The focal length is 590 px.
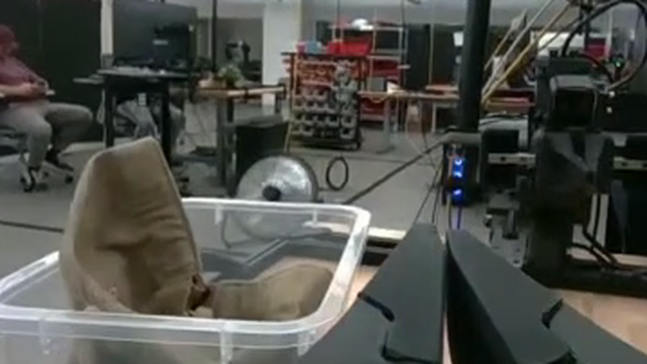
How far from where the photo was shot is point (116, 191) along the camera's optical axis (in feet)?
1.042

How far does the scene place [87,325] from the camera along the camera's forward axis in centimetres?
27.0

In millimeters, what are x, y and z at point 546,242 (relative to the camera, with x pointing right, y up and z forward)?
(217, -59, 546)

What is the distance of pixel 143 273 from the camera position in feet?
1.059

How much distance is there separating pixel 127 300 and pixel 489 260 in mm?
265

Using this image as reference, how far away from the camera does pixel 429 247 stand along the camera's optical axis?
0.093 meters

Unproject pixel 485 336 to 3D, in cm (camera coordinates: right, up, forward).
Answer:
(2.1, -2.0, 7.5)

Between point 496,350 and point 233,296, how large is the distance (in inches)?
10.69

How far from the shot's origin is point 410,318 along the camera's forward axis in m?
0.070

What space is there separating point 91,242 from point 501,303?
0.274 m

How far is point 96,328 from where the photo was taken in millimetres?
270

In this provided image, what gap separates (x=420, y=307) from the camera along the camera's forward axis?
73 millimetres

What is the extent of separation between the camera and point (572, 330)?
0.066 m

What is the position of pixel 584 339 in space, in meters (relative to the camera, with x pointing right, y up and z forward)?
(0.029, -0.018, 0.063)

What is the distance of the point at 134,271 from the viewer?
0.321m

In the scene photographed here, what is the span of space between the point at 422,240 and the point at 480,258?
0.039ft
